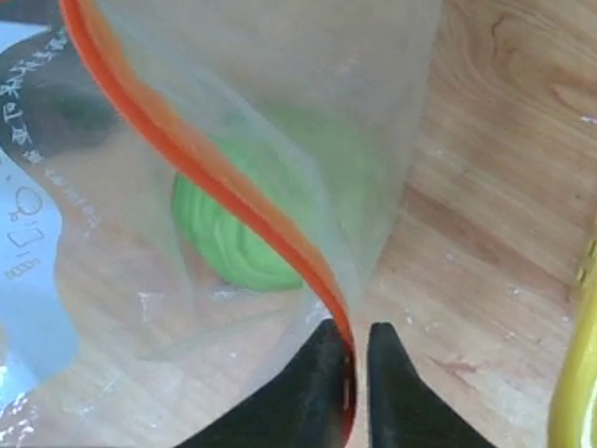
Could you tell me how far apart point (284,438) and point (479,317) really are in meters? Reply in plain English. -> The distance of point (284,438) from point (479,317) is about 0.292 metres.
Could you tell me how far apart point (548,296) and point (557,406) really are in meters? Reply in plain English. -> The distance of point (548,296) from point (557,406) is about 0.239 metres.
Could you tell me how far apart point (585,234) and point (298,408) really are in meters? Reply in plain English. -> The distance of point (585,234) from point (298,408) is about 0.293 metres.
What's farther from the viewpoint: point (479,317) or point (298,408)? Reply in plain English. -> Between point (298,408) and point (479,317), the one that lies farther from the camera is point (479,317).
